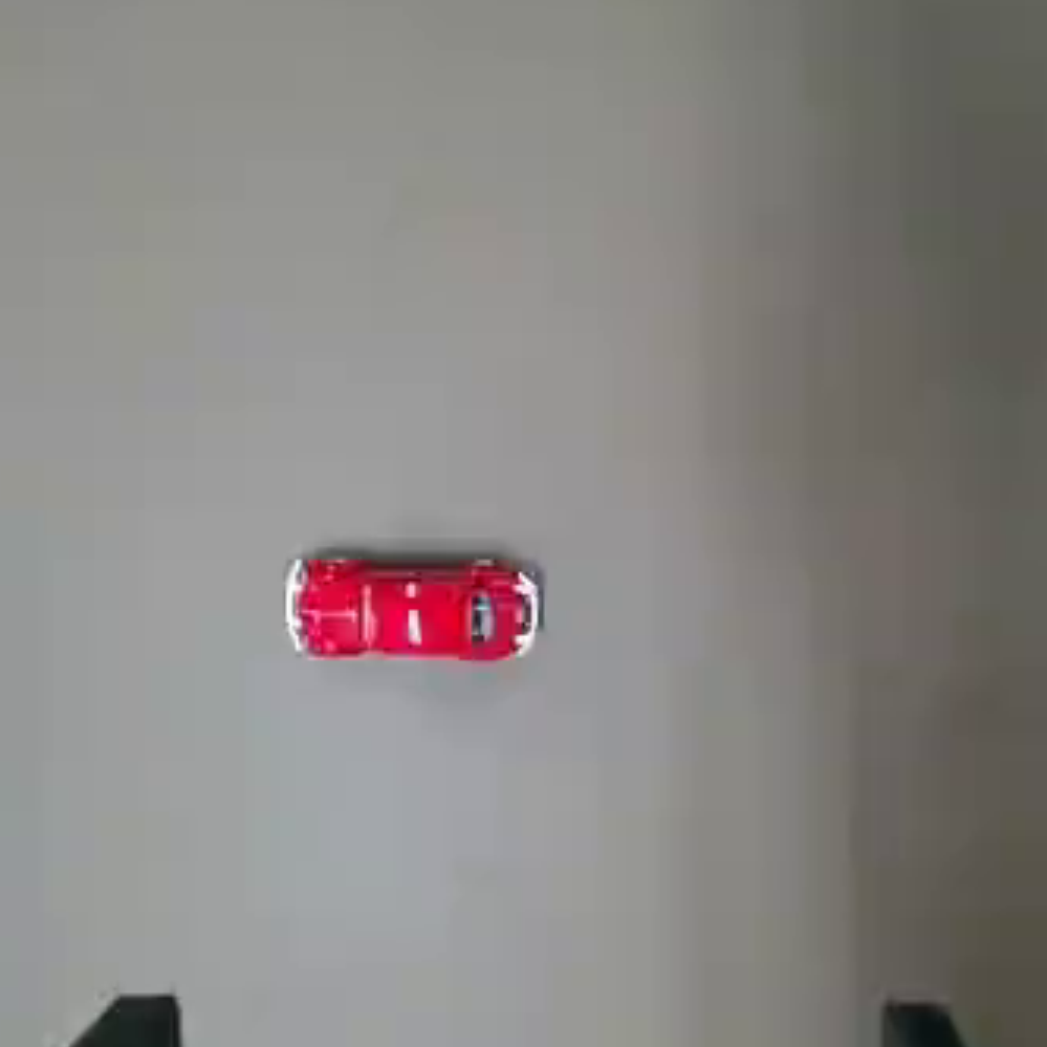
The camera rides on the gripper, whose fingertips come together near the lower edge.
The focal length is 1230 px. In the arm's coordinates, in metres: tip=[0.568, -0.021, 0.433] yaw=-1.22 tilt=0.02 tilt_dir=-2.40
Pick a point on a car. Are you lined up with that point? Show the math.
Car: at (413, 611)
Going straight down, the gripper lands at: (592, 599)
Error right in the image ≈ -0.082 m
Error up in the image ≈ -0.002 m
Image right, in the arm's axes = (cos(yaw), sin(yaw)) = (cos(-1.22), sin(-1.22)) = (0.344, -0.939)
Image up, in the arm's axes = (-sin(yaw), cos(yaw)) = (0.939, 0.344)
Move = error right * image right + error up * image up = -0.082 * (0.344, -0.939) + (-0.002) * (0.939, 0.344) = (-0.030, 0.076) m
New position = tip + move = (0.568, -0.021) + (-0.030, 0.076) = (0.538, 0.055) m
Length of the move = sqrt((-0.030)^2 + 0.076^2) = 0.082 m
Lined up (within 0.02 m)? 0.082 >= 0.02, so no
